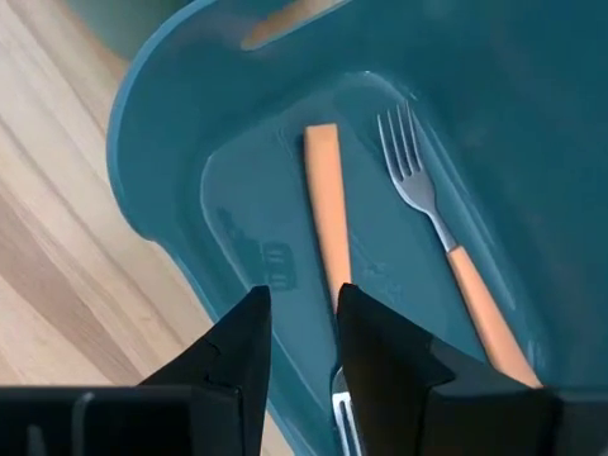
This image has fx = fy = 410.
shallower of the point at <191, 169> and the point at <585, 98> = point at <585, 98>
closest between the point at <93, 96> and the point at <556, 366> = point at <93, 96>
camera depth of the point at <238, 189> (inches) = 9.0
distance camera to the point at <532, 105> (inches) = 7.9
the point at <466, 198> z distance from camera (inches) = 10.2
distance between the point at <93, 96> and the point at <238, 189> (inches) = 3.6
